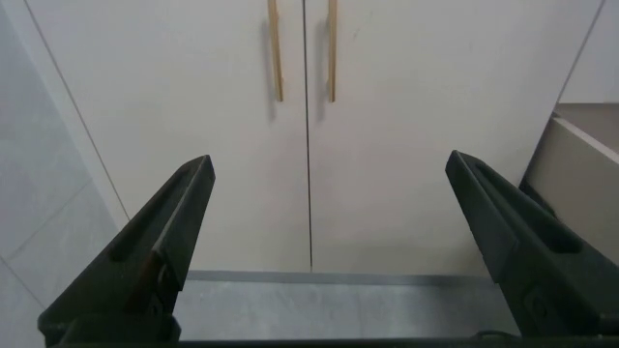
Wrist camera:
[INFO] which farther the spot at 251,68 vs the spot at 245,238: spot at 245,238
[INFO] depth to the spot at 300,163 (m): 0.590
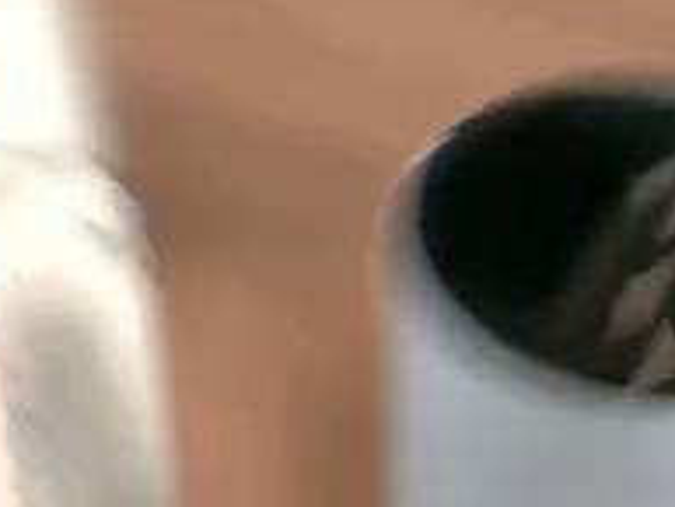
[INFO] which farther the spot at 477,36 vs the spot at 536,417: spot at 477,36
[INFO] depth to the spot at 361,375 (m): 0.610
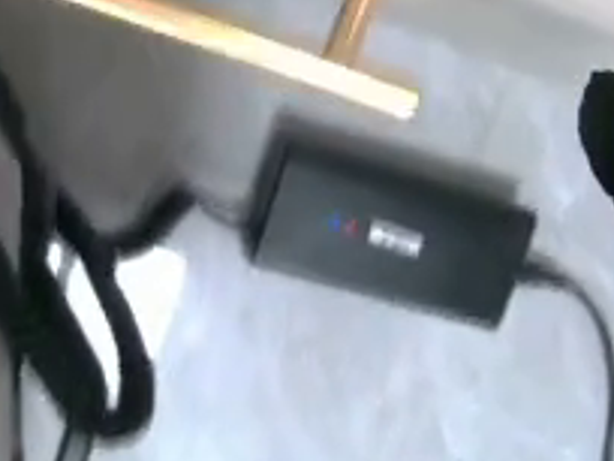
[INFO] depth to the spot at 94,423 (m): 0.550
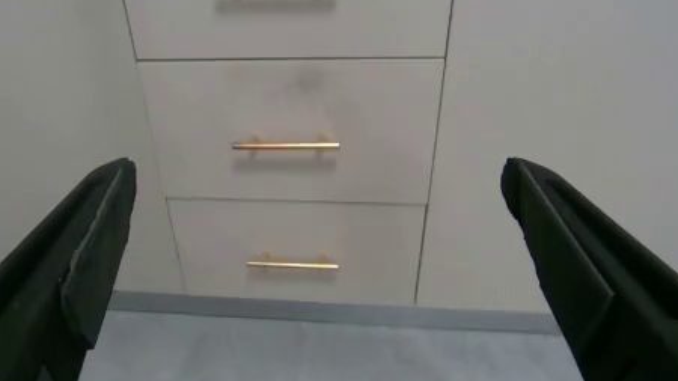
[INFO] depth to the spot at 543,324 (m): 0.973
